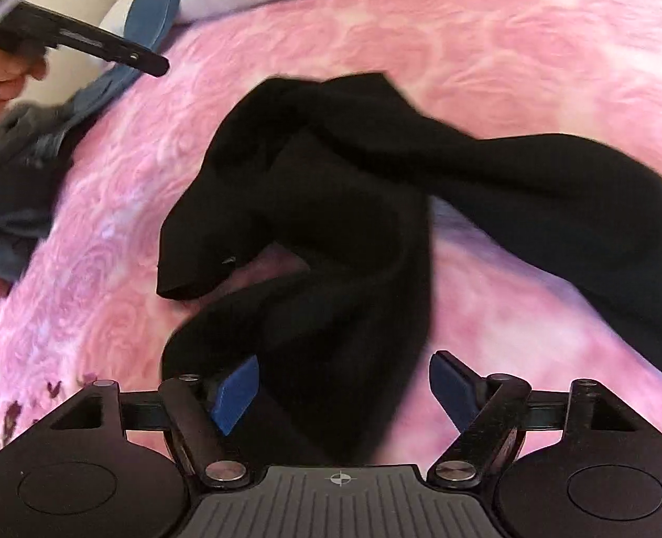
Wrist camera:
### From this vantage point, how far off is the spot at pixel (x=528, y=321)?
Approximately 19.4cm.

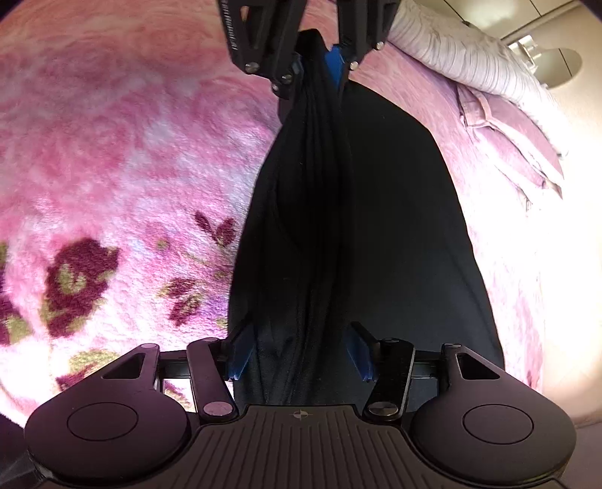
### From this vantage point, how far off is the spot at pixel (x=230, y=313)?
Approximately 16.1cm.

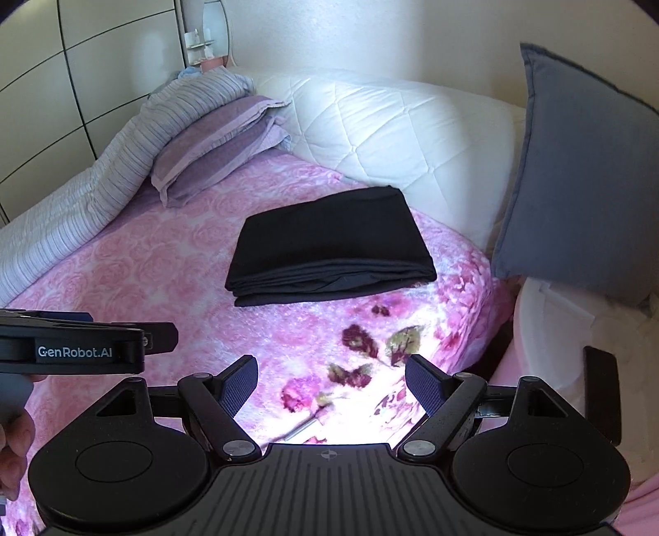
### From this vantage point, how far off is the spot at pixel (x=77, y=337)?
Approximately 11.3cm.

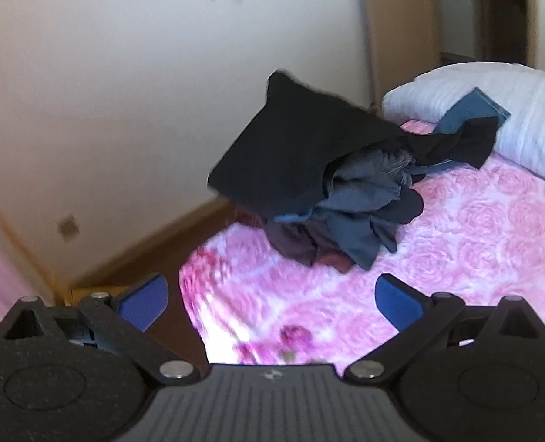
### From this vantage point, how far off is the spot at pixel (x=516, y=155)?
Approximately 68.9cm.

